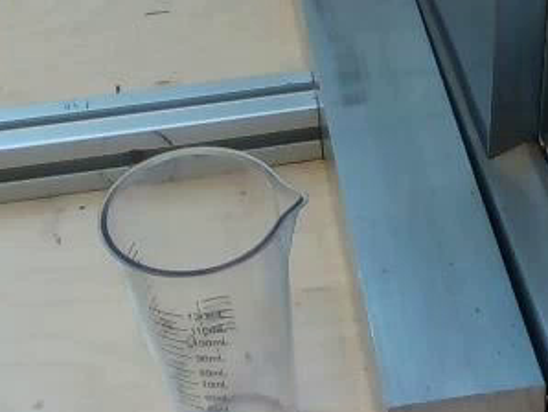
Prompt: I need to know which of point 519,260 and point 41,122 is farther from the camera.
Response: The farther one is point 41,122.

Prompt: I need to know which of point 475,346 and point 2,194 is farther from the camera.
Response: The farther one is point 2,194.

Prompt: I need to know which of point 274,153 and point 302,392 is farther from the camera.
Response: The farther one is point 274,153.

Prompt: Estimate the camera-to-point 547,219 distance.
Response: I'd say 39.0 centimeters.

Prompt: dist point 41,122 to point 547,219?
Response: I get 24.0 centimeters.

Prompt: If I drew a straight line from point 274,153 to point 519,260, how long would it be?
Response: About 15.8 centimeters.

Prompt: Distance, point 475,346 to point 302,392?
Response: Estimated: 8.1 centimeters.

